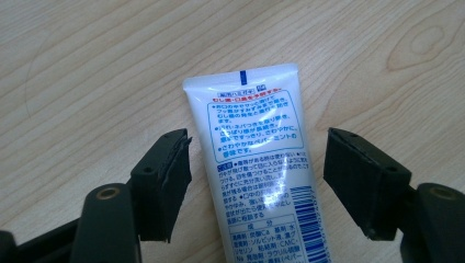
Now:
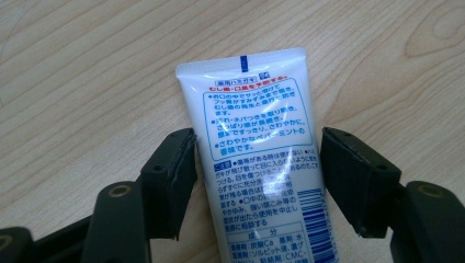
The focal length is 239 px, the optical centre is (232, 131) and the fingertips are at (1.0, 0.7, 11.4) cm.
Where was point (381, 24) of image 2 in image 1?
[364, 42]
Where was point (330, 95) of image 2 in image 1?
[321, 105]
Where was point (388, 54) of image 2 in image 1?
[372, 68]
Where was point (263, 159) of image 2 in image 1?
[260, 160]
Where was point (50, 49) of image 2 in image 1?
[72, 66]
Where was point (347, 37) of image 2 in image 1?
[334, 53]
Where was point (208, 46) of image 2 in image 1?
[212, 62]
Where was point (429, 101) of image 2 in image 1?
[409, 109]
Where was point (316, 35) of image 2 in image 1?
[307, 52]
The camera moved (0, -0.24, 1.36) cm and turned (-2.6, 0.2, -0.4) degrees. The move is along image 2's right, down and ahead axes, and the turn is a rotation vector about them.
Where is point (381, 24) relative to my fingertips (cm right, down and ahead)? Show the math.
In image 1: (364, 42)
Lens distortion: small
Corrected for the turn = (364, 42) rotated by (2.6, -0.2, 0.4) degrees = (366, 31)
Disparity in x = 366 − 381 = -15 px
Pixels from centre = 366 − 232 = 134 px
Depth = (focal length × move right − pixels from centre × move ahead) ÷ disparity = (239 × 0 − 134 × 1.36) ÷ (-15) = (0 − 182.24) ÷ (-15) = -182.24 ÷ (-15) = 12.1 cm
Right of the camera = (x − centre x) × depth ÷ focal length = (381 − 232) × 12.1 ÷ 239 = 7.5 cm
Down from the camera = (y − centre y) × depth ÷ focal length = (24 − 131) × 12.1 ÷ 239 = -5.4 cm
From the fingertips = (right, down, depth) − fingertips = (7.5, -5.4, 12.1) − (1.0, 0.7, 11.4) = (6.5, -6.1, 0.7) cm
Between the fingers? no
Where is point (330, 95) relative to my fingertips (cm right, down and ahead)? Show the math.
In image 1: (321, 105)
Lens distortion: small
Corrected for the turn = (321, 105) rotated by (2.6, -0.2, 0.4) degrees = (321, 95)
Disparity in x = 321 − 330 = -9 px, too small to triangulate
Depth ≈ 11.9 cm
Right of the camera = (x − centre x) × depth ÷ focal length = (330 − 232) × 11.9 ÷ 239 = 4.9 cm
Down from the camera = (y − centre y) × depth ÷ focal length = (95 − 131) × 11.9 ÷ 239 = -1.8 cm
From the fingertips = (right, down, depth) − fingertips = (4.9, -1.8, 11.9) − (1.0, 0.7, 11.4) = (3.9, -2.5, 0.5) cm
Between the fingers? no
